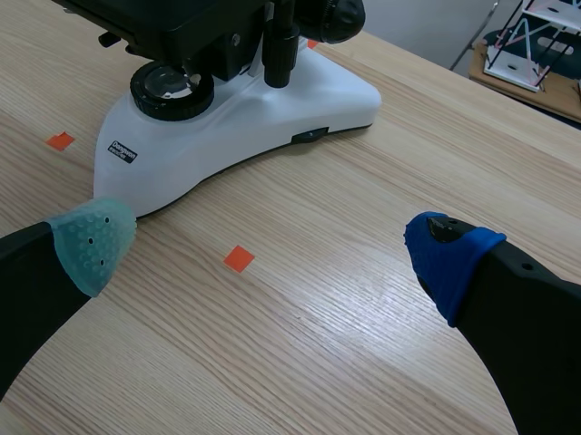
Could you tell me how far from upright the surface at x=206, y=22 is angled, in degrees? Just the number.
1
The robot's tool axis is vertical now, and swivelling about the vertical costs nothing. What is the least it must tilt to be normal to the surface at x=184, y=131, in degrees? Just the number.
37
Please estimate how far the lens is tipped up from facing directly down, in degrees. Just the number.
31
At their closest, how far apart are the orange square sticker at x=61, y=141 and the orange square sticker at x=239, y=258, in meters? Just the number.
0.195
